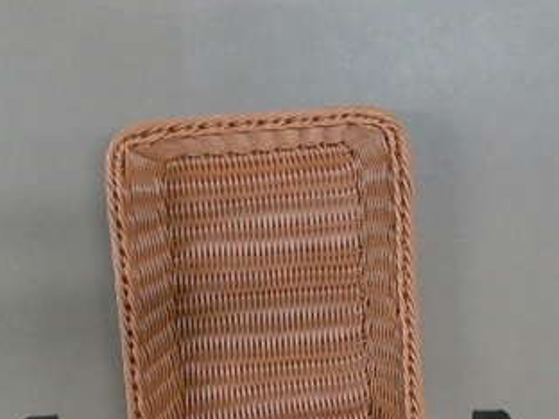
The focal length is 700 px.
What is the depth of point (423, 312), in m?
0.634
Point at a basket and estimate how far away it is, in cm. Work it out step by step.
Position in the image: (264, 224)
Endpoints: (122, 325), (414, 304)
Apparent size = √((414 − 122)² + (325 − 304)²) = 293 px
True size ≈ 24.1 cm
Distance = focal length × true size ÷ apparent size = 700 × 24.1 ÷ 293 = 57.6 cm
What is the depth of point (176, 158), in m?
0.610
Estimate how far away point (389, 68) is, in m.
0.613
